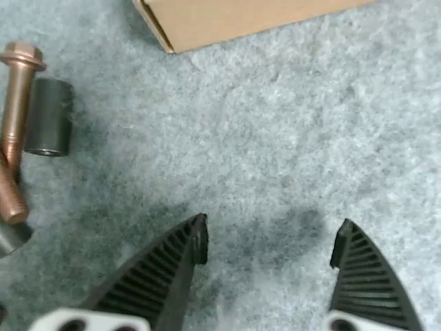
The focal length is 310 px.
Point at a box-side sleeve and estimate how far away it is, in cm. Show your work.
Pixel: (49, 117)
Edge pixels: (45, 155), (55, 79)
Apparent size = √((55 − 45)² + (155 − 79)²) = 77 px
Physical size ≈ 3.5 cm
Depth = focal length × physical size / apparent size = 310 × 3.5 / 77 = 14.1 cm
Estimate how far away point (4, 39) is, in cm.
16.6
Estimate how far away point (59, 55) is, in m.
0.160
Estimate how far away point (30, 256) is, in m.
0.147
